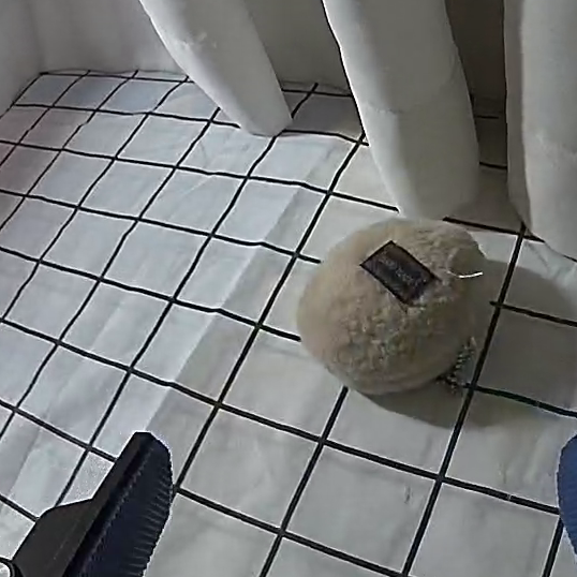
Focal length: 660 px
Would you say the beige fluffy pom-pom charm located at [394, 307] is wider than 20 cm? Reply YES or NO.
NO
